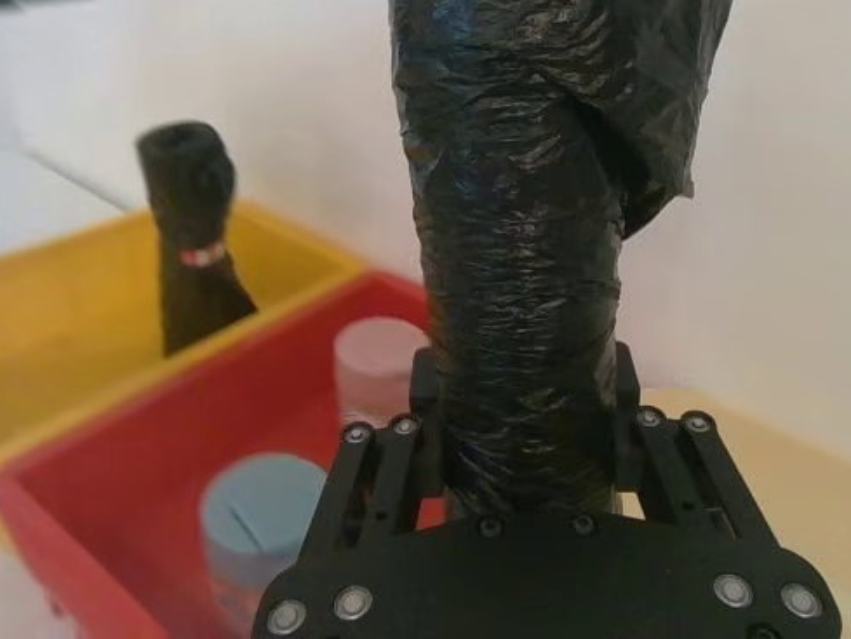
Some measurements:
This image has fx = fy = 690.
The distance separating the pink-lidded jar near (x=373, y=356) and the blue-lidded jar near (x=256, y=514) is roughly 108 mm.
